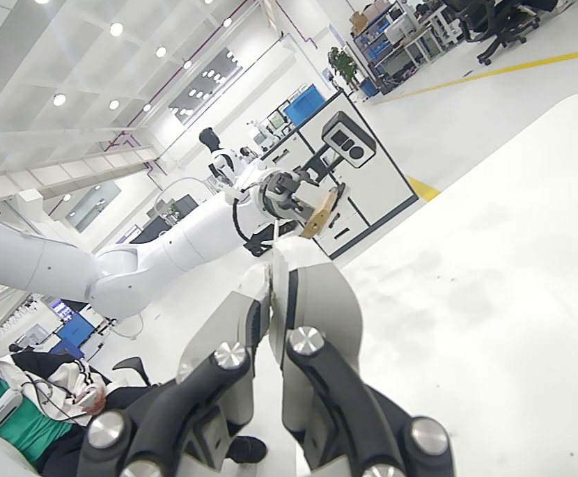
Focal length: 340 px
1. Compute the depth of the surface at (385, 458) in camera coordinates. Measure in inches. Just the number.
2.4
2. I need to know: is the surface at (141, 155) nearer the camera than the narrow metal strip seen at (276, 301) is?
No
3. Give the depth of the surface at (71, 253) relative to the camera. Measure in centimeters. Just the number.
52.1
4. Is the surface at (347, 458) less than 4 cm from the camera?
No
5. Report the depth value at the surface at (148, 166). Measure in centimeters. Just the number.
544.3
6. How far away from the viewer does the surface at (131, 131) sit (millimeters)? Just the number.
5641
